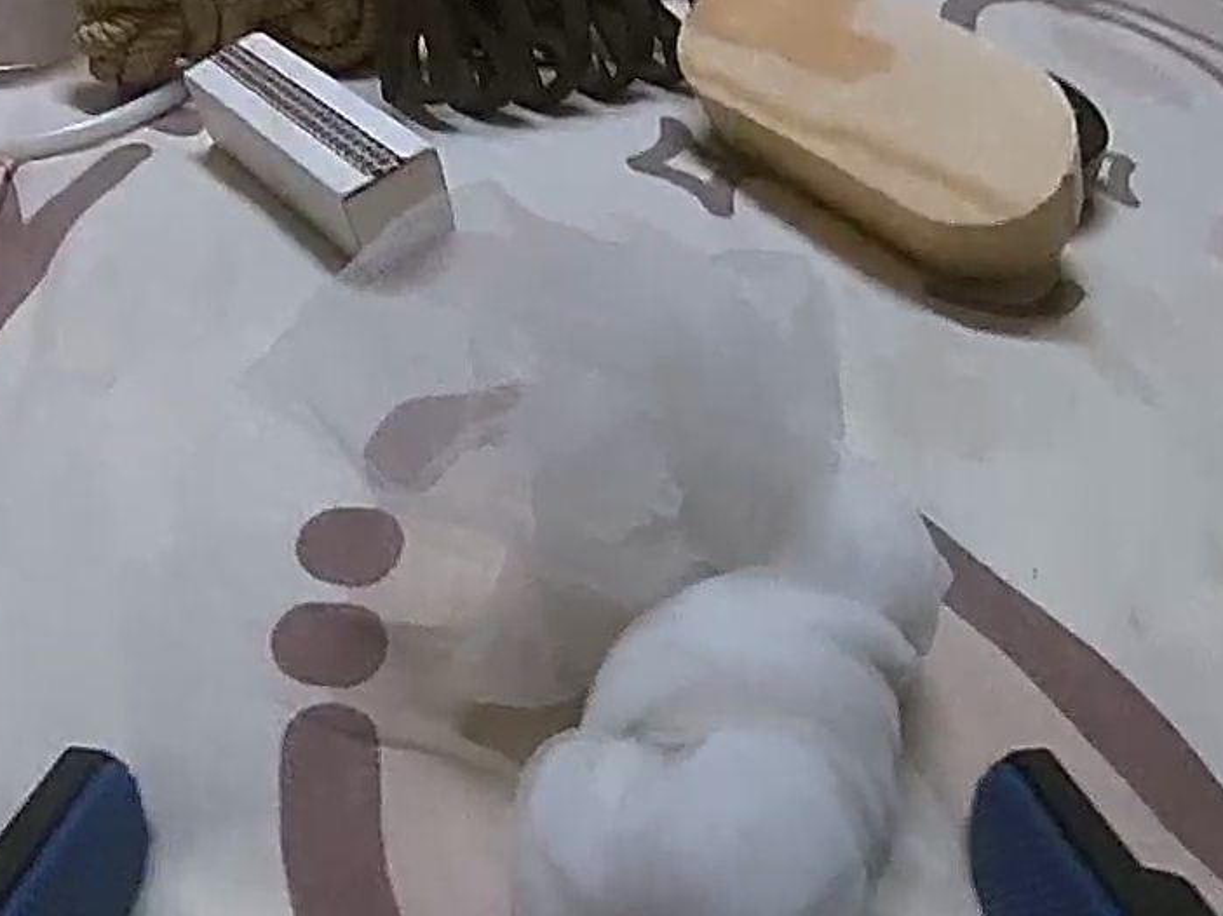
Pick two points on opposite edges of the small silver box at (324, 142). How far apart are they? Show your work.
True span ≈ 2.4 cm
Opposite edges: (274, 198), (365, 99)
Apparent span = √((365 − 274)² + (198 − 99)²) = 134 px
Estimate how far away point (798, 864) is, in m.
0.073
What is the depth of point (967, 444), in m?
0.155
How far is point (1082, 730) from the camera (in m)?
0.118
